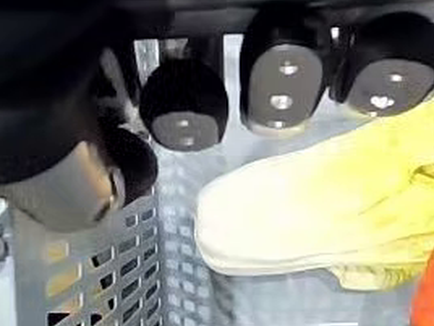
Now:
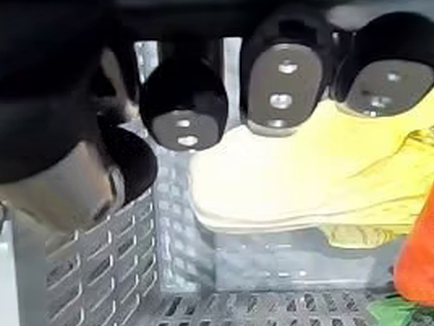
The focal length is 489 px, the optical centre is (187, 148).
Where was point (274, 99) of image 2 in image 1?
on the gripper
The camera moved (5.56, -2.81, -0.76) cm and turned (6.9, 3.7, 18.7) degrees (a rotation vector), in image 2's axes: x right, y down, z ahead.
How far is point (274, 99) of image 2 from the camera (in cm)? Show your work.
Same point in image 1: it moves with the camera, so can't triangulate
Estimated depth ≈ 8.9 cm
